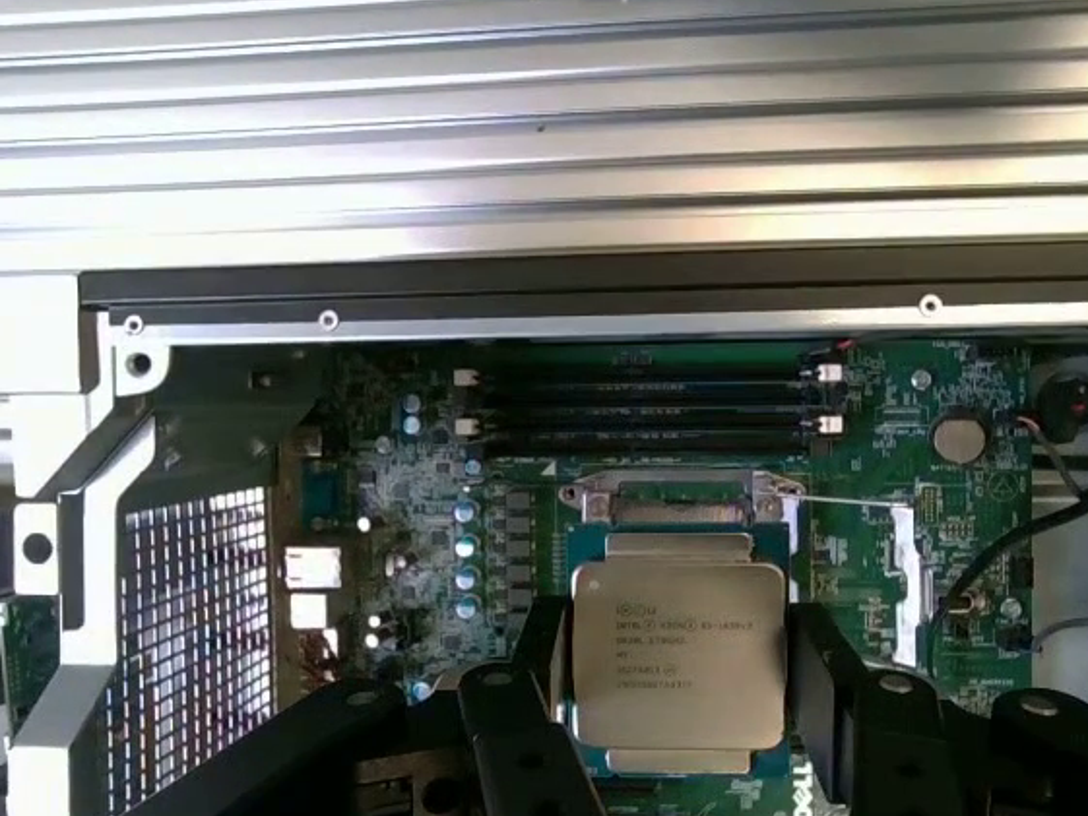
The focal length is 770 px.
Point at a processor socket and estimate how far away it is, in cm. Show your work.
Location: (679, 640)
Edge pixels: (573, 656), (784, 656)
Size in the image = 784 - 573 = 211 px
Real size ≈ 3.8 cm
Depth = focal length × real size / size in the image = 770 × 3.8 / 211 = 13.9 cm
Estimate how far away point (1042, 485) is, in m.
0.325
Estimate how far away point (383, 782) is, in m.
0.094
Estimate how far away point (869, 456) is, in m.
0.316
